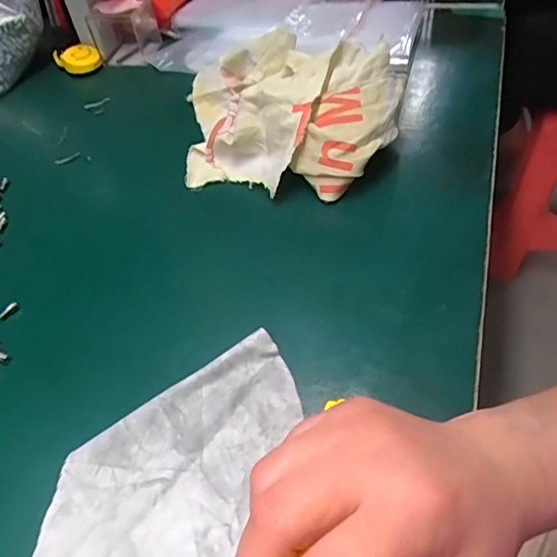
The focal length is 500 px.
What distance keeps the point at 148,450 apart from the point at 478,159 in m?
0.331

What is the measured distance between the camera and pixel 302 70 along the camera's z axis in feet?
1.262

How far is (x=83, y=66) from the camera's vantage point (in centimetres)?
56.2

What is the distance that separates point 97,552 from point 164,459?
4.9 centimetres

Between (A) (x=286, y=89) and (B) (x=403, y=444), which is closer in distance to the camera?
(B) (x=403, y=444)

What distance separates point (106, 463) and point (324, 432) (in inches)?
5.33

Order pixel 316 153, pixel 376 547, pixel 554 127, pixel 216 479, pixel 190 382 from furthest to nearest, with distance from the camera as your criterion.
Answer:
pixel 554 127, pixel 316 153, pixel 190 382, pixel 216 479, pixel 376 547

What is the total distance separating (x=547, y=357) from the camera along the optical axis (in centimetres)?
141.1

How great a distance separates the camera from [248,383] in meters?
0.278

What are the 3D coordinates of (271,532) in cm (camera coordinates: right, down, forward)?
(-0.2, 7.9, 15.4)

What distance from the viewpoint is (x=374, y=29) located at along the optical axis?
51.1 cm

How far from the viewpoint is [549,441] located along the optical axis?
214mm

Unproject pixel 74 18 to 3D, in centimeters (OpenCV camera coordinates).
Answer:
(-23.3, -29.7, 56.8)

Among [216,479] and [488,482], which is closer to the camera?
[488,482]

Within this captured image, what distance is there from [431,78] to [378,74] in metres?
0.141

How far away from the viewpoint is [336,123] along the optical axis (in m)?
0.362

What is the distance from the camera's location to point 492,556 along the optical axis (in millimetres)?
166

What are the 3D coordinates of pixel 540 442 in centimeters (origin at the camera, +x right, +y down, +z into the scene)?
(11.2, 7.0, 21.2)

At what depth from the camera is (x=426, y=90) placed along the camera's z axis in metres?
0.473

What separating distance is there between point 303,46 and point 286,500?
496 millimetres

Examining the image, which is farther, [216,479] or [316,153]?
[316,153]

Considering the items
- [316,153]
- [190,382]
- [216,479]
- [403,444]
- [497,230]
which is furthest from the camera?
[497,230]
